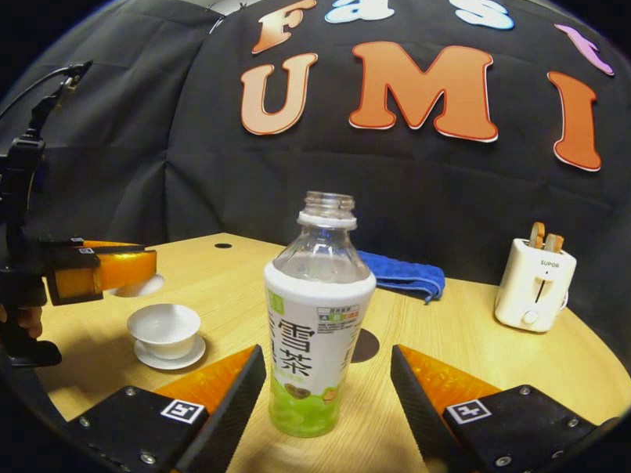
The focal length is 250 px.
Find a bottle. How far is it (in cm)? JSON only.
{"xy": [319, 277], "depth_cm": 11.3}
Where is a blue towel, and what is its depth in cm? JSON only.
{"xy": [403, 276], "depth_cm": 49.3}
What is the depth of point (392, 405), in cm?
19.3
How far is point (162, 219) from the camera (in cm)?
84.0
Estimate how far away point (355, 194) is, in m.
0.586
